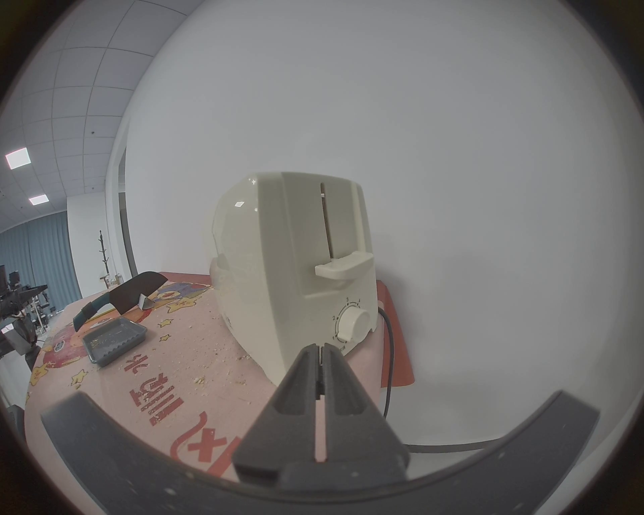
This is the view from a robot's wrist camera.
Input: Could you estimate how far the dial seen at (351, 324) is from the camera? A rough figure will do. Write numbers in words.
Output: thirteen centimetres
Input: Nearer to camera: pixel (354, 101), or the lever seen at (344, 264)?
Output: the lever seen at (344, 264)
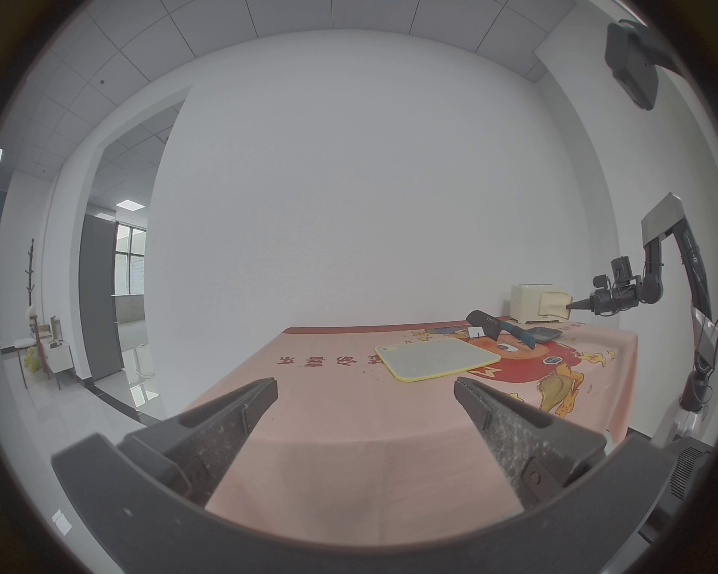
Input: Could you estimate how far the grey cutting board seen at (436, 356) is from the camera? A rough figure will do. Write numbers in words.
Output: forty-two centimetres
